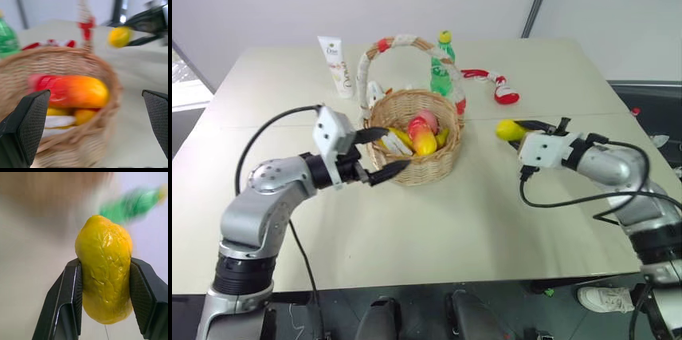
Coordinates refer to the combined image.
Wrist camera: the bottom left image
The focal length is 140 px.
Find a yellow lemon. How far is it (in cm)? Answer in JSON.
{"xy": [104, 285], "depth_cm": 7.7}
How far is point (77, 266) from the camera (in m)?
0.078
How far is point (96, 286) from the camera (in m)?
0.078
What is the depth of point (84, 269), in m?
0.081
